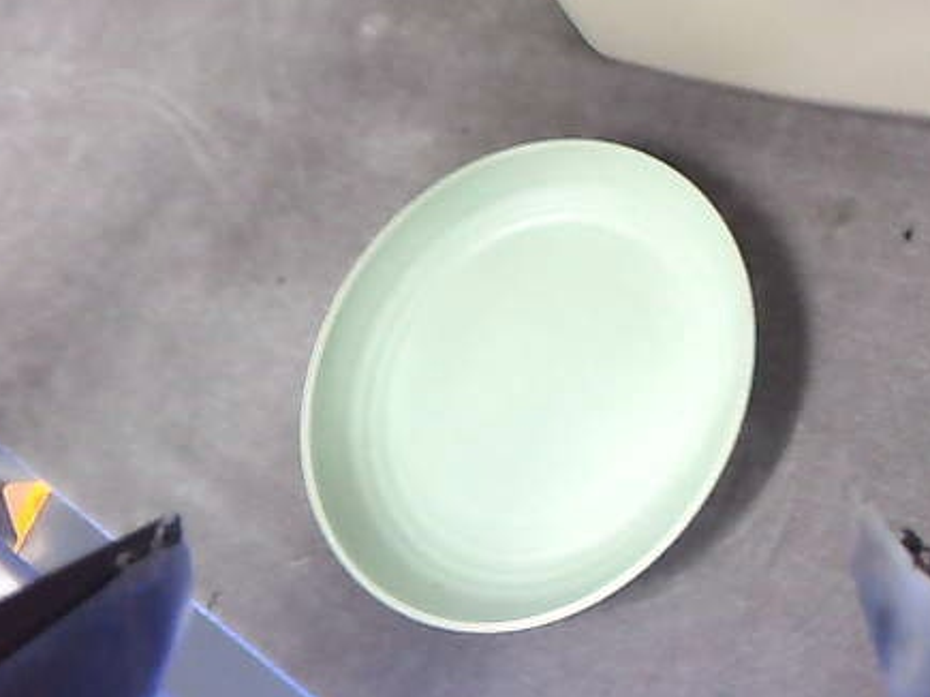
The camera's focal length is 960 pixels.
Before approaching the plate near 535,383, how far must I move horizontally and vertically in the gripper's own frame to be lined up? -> 0.3cm to the right; 7.7cm down.
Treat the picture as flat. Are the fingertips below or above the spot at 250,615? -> Above.
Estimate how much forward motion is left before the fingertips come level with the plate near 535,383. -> About 23.8cm.
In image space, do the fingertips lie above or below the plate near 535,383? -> Below.
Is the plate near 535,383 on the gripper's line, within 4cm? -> No.
